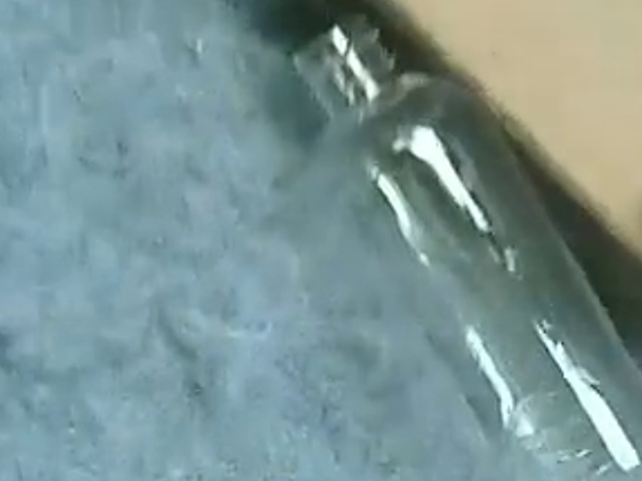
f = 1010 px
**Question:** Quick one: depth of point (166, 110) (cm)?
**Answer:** Approximately 23.2 cm.

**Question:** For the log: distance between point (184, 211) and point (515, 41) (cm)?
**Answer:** Looks like 8.4 cm.

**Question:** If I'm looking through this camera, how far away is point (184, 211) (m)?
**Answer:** 0.233 m or so.

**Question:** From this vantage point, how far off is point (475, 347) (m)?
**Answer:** 0.237 m or so.

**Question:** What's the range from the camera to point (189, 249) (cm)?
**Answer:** About 23.4 cm from the camera.

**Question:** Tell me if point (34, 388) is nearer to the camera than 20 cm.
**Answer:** No

